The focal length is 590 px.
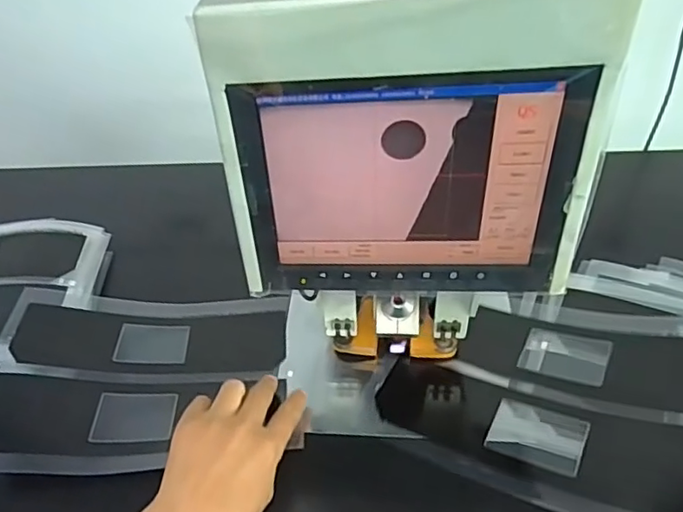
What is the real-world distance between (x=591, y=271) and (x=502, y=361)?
0.168 metres

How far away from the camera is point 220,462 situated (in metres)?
0.399

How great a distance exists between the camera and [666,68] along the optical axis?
3.463ft

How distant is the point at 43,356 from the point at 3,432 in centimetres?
8.4

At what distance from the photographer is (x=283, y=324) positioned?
588mm

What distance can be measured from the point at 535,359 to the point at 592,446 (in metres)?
0.095

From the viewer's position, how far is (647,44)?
1.062 metres

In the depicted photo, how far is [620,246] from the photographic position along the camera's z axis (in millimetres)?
1272

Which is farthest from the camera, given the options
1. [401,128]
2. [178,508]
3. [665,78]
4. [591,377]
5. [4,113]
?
[4,113]

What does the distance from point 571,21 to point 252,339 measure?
390mm

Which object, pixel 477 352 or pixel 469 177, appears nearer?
pixel 469 177

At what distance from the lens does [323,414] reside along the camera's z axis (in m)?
0.531

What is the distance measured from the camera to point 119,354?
1.791 feet

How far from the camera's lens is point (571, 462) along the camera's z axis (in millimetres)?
453

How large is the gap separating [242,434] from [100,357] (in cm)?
21.2

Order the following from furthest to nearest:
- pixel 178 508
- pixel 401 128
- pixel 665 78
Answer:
pixel 665 78 > pixel 178 508 > pixel 401 128

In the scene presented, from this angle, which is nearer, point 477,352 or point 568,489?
point 568,489

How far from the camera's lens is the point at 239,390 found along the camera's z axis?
1.490 feet

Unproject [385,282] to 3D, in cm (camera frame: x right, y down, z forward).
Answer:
(2.9, 1.9, 40.7)

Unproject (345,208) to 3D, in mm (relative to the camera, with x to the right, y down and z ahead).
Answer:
(1, -30, 380)

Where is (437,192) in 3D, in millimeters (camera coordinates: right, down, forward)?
(57, -38, 367)

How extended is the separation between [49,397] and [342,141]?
0.361 meters

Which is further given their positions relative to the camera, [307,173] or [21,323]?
[21,323]
